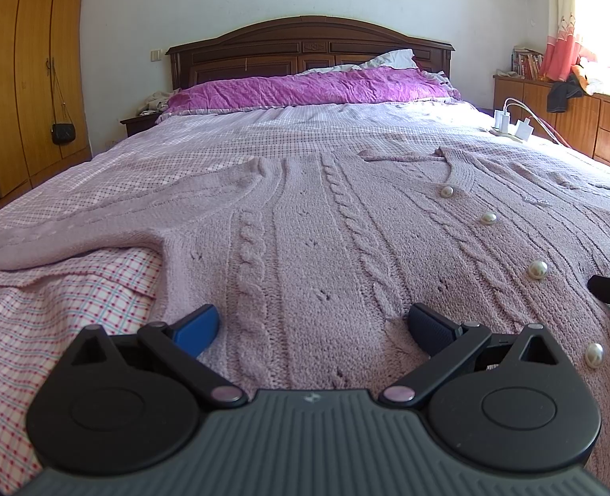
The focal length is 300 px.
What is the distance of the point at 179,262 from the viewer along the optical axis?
0.565ft

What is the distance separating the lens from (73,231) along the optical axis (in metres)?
0.23

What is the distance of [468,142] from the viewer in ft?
1.67

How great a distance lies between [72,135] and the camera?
167.5cm

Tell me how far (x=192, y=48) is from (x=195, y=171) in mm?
2005

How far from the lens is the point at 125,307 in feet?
0.46

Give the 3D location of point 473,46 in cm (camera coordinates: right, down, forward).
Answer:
(139.5, -165.8, 172.4)

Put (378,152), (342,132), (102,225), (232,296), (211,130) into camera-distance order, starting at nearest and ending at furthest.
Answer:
(232,296)
(102,225)
(378,152)
(342,132)
(211,130)

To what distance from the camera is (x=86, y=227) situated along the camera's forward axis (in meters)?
0.23

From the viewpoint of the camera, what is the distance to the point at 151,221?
0.774ft

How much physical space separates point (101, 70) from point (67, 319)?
2667mm

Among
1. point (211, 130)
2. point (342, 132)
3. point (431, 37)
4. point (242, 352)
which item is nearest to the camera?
point (242, 352)

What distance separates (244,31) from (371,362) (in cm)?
225.0

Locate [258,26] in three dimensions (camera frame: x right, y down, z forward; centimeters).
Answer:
(-34.0, -156.2, 164.3)

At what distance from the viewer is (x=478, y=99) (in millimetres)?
1960

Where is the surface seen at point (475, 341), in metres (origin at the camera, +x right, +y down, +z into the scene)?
(0.053, 0.030, 0.078)

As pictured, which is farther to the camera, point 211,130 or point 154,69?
point 154,69

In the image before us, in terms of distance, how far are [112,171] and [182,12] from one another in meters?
2.04

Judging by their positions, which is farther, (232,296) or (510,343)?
(232,296)

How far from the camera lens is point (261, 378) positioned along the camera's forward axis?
0.365ft

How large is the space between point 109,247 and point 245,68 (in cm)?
202.5

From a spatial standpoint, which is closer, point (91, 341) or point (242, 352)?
point (91, 341)

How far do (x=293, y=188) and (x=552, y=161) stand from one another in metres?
0.52
